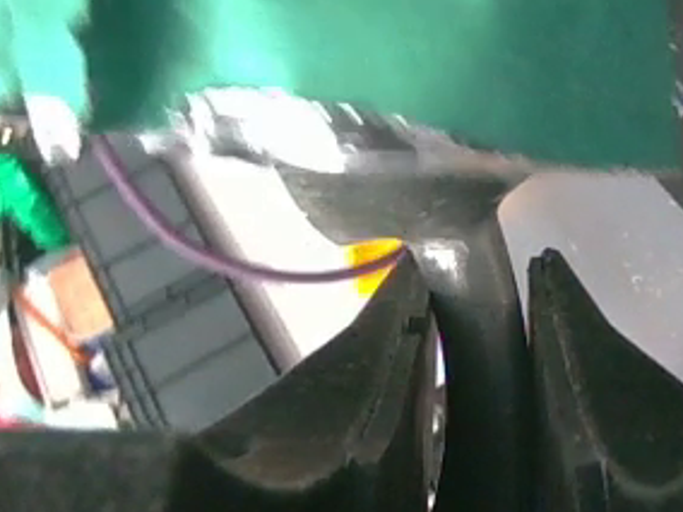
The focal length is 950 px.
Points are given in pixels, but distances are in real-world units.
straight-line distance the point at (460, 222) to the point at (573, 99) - 24 millimeters
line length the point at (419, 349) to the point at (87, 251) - 2638 millimeters
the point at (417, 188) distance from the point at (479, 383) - 25 millimeters
